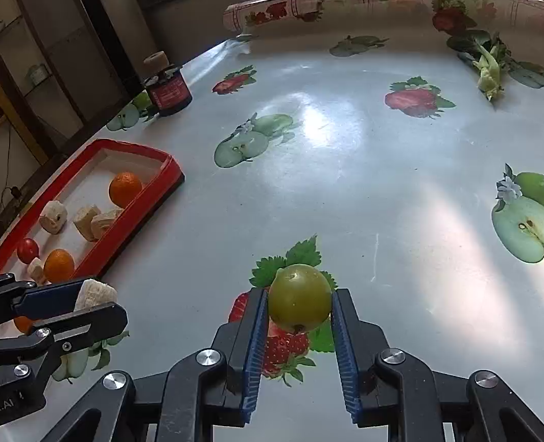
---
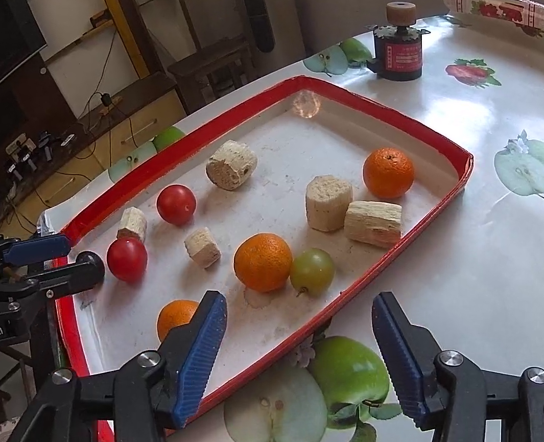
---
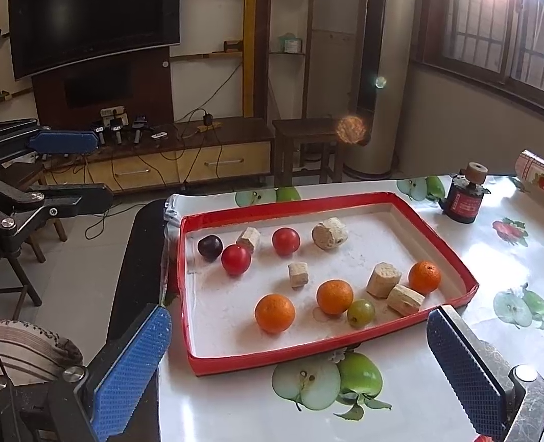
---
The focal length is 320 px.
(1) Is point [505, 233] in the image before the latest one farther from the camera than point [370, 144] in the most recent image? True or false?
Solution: False.
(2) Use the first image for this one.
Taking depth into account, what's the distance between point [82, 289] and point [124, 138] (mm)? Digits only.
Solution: 338
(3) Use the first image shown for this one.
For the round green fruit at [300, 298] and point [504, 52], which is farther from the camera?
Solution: point [504, 52]
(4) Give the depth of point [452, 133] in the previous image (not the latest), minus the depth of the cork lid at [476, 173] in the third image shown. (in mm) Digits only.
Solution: -142
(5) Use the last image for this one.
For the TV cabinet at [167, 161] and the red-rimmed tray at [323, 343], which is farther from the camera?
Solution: TV cabinet
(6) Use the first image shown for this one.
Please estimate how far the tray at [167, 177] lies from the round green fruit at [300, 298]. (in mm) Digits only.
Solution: 213
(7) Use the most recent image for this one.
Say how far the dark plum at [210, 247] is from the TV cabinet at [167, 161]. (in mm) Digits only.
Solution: 1595
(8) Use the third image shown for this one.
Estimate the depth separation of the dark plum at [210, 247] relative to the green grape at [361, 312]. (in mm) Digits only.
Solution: 76
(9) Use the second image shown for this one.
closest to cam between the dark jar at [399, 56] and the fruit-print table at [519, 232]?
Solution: fruit-print table
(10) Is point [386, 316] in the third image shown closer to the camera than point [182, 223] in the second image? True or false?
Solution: False.
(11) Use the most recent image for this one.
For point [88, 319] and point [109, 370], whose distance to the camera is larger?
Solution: point [88, 319]
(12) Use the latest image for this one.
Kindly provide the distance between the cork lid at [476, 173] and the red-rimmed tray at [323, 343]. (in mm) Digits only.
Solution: 340
